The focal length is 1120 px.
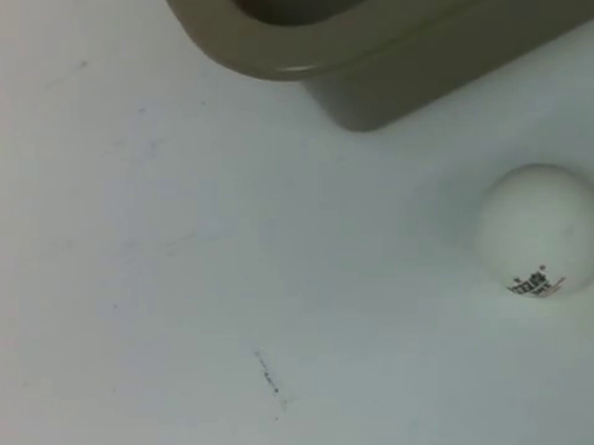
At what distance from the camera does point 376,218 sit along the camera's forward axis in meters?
0.37

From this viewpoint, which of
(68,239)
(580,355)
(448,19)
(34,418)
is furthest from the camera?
(68,239)

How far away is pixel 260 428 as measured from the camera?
0.34 metres

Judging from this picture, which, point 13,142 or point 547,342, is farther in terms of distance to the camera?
point 13,142

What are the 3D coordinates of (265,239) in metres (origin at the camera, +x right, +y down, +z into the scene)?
(-0.010, 0.006, 0.371)

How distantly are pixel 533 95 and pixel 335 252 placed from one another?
8.7 cm

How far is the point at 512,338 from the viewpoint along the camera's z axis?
33.8 centimetres

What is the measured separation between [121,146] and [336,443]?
13.2 cm

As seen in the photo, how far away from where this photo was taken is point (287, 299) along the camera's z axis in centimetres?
35.9

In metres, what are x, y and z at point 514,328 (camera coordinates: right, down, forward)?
(0.066, 0.033, 0.339)

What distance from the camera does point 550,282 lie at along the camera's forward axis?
31.8 cm

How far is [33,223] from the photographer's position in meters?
0.39

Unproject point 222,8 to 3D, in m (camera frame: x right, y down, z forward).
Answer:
(-0.018, -0.055, 0.299)

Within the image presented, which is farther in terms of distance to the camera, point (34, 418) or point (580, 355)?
point (34, 418)

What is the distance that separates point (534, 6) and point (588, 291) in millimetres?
89

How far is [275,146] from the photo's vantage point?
38.7 cm

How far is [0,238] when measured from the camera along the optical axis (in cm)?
39.0

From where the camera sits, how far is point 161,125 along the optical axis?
0.40 metres

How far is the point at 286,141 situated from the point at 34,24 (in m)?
0.11

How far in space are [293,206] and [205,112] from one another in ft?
0.17

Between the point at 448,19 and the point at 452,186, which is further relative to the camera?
the point at 452,186

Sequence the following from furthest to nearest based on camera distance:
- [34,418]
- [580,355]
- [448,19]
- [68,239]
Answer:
[68,239] → [34,418] → [580,355] → [448,19]

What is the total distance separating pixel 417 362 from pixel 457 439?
28 mm
